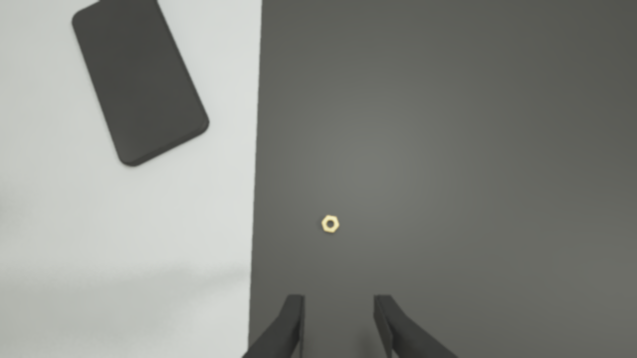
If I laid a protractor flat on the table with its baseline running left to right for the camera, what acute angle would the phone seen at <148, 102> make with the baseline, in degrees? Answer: 64
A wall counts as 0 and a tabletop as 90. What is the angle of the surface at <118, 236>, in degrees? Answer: 90
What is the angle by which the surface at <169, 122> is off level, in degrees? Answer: 0
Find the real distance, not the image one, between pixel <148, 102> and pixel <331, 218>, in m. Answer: 0.16
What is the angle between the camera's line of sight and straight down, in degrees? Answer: 14
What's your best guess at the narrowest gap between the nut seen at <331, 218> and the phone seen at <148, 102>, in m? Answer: 0.11
